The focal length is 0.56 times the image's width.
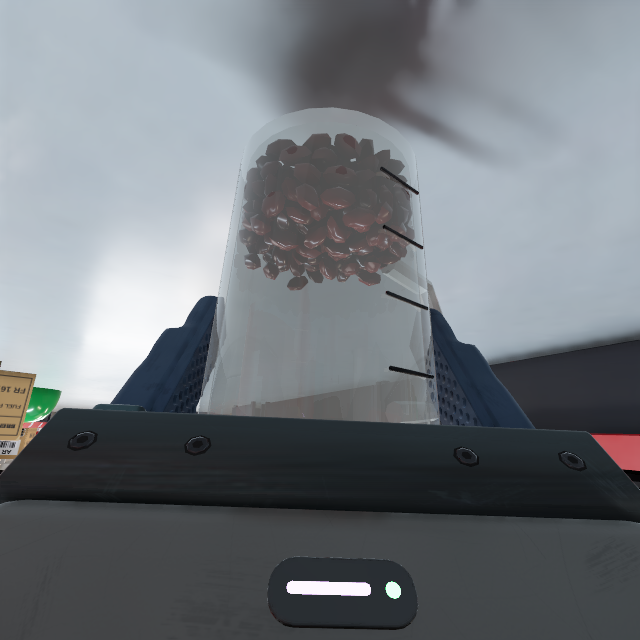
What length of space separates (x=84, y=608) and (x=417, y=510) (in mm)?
48

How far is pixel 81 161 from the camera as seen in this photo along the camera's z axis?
0.707ft

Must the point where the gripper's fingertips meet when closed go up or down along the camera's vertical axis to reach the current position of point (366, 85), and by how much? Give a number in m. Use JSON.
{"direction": "up", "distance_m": 0.103}

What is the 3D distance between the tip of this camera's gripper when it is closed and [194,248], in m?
0.194

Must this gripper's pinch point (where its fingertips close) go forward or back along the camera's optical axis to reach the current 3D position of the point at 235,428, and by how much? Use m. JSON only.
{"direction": "back", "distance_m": 0.091}

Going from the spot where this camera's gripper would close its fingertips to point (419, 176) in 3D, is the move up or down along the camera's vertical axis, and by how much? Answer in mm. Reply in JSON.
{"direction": "up", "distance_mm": 84}

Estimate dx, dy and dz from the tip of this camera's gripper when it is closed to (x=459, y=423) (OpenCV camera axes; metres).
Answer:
(0.042, 0.030, -0.052)

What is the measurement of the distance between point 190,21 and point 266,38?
0.028 m

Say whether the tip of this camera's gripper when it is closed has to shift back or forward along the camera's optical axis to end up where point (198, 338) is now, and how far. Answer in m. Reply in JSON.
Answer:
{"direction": "back", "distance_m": 0.038}

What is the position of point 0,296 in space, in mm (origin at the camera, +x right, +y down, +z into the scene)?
(-392, -29, 456)

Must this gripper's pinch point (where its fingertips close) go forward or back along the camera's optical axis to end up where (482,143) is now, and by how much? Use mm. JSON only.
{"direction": "forward", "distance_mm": 26}

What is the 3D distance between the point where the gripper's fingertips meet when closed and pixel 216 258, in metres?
0.198

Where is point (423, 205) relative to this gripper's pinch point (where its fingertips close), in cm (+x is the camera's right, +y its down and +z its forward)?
(6.8, -7.6, 7.9)

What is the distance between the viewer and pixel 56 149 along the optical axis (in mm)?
207

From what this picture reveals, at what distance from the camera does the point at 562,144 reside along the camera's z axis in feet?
0.619

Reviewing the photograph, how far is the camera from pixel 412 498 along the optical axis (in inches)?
2.43

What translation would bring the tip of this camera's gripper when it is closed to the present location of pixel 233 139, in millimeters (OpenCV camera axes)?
(-45, -96, 31)

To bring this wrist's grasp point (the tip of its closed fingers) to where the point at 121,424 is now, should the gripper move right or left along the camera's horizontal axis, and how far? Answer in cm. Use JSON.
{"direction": "left", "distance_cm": 3.8}

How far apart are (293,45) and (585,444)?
0.164 m

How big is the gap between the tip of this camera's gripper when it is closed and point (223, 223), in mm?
150
